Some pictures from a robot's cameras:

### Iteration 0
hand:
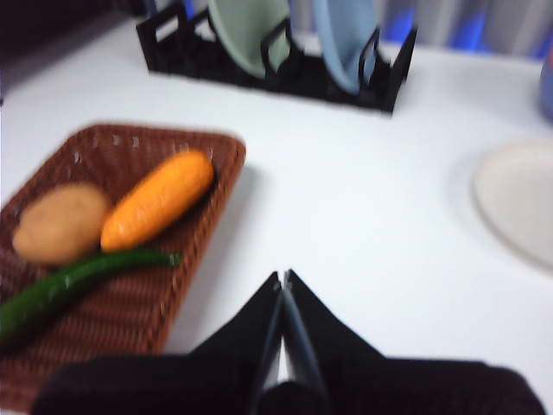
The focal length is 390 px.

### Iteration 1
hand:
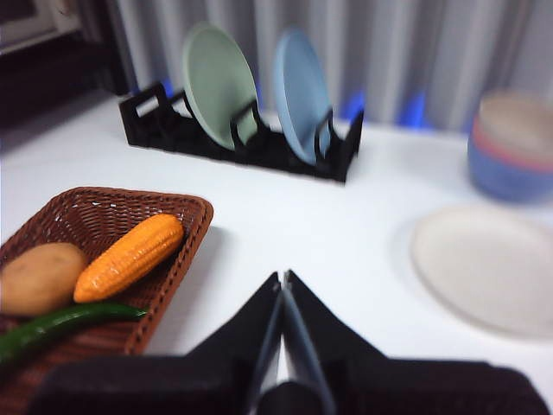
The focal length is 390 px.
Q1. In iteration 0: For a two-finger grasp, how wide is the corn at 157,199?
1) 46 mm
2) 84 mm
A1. 1

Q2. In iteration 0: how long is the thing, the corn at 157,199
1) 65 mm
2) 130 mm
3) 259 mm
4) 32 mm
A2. 2

